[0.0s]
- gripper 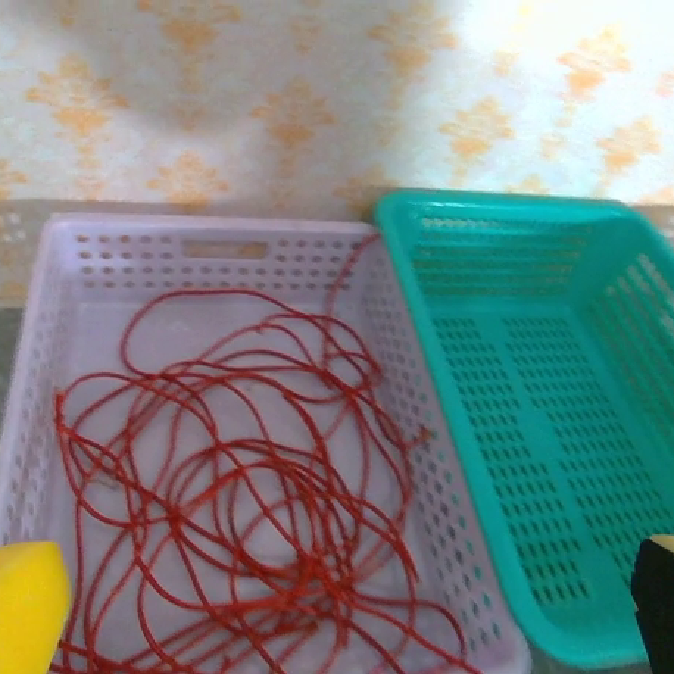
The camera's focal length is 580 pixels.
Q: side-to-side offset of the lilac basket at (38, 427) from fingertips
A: Estimate: 7.2 in to the left.
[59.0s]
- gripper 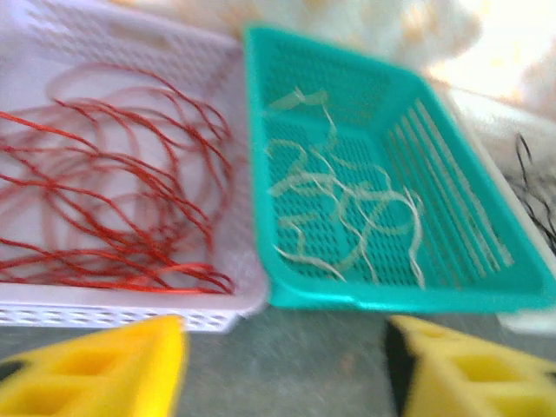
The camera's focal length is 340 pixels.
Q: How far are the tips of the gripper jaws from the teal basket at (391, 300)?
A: My estimate: 5.7 in.
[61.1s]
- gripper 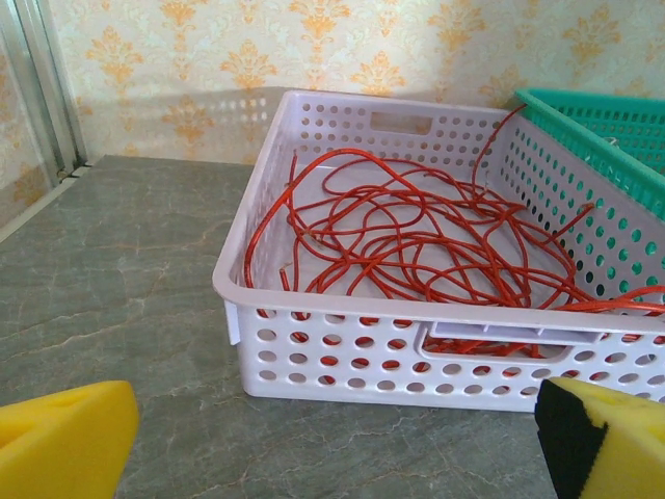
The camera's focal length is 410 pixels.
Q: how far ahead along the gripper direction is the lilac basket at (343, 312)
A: Approximately 2.6 in.
